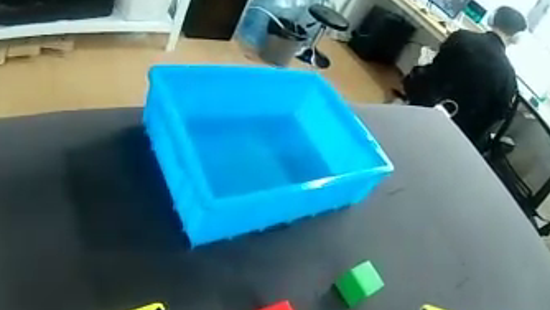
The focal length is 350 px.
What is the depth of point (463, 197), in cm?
56.8
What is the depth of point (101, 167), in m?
0.292
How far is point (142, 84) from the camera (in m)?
1.438
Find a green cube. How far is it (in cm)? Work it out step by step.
Pixel: (361, 282)
Endpoints: (341, 295), (375, 272)
Apparent size = sqrt((375 - 341)^2 + (295 - 272)^2) = 41 px
Physical size: about 3.9 cm
Depth = focal length * physical size / apparent size = 350 * 3.9 / 41 = 33.3 cm
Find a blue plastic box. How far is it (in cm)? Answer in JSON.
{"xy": [262, 147], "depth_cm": 40.0}
